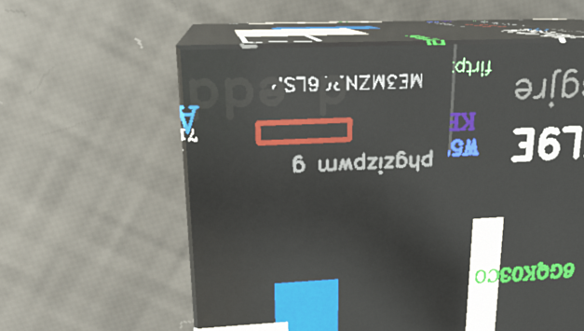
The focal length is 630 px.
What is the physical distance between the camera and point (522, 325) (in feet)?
0.464

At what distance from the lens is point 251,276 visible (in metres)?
0.131

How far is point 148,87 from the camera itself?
0.215 m

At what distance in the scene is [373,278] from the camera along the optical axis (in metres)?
0.134

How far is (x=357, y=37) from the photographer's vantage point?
13.4 cm

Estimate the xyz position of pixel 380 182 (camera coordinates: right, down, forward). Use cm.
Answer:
(1.8, 0.3, 12.9)

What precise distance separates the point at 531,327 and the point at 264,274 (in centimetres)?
6.3

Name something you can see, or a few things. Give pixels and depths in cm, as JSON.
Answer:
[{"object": "box", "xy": [439, 188], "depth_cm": 13.1}]

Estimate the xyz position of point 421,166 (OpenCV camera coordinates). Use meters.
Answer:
(0.027, 0.000, 0.129)

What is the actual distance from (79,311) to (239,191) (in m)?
0.135

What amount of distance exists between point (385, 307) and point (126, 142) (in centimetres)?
11.9

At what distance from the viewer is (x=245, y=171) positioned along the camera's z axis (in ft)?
0.409

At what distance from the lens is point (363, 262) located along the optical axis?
13.3 centimetres

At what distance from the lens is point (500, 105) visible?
128 mm
